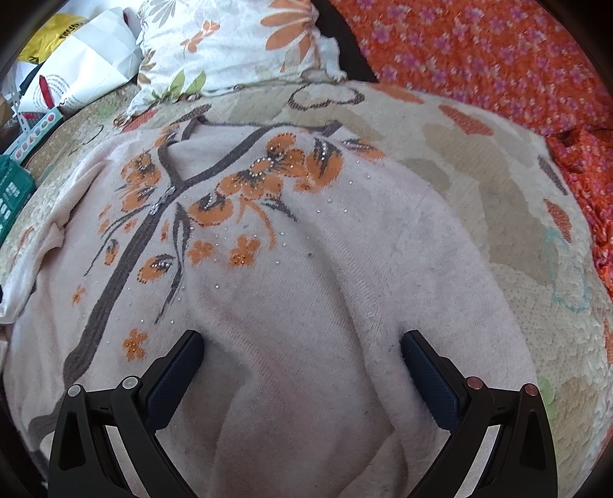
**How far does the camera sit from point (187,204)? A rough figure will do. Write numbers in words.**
Six inches.

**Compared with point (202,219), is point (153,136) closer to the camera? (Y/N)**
N.

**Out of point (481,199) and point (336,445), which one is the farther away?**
Point (481,199).

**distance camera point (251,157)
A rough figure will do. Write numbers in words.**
Six inches.

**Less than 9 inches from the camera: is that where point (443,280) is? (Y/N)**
Y.

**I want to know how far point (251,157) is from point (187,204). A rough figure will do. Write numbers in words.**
Two inches.

